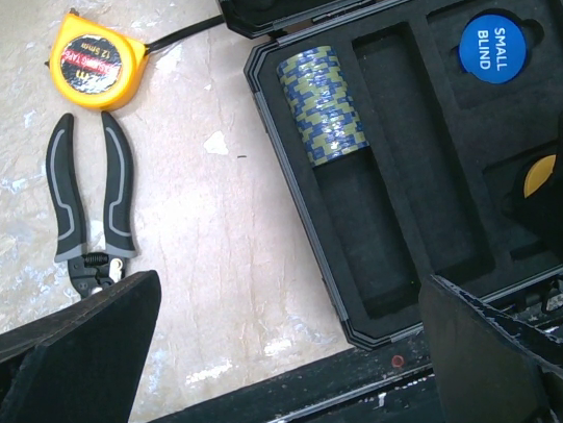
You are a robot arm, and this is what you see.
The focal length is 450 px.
depth at the moulded tray near (448, 217)	30.6 cm
the yellow tape measure near (97, 63) camera distance	31.2 cm
straight-line distance the spot at (29, 11) to the moulded tray near (448, 217)	33.0 cm
the spot at (37, 256) depth estimate	33.7 cm
the blue disc near (491, 48) distance from viewpoint	30.1 cm
the spot at (426, 124) distance from lens	30.1 cm
the spot at (29, 11) z distance from camera	32.8 cm
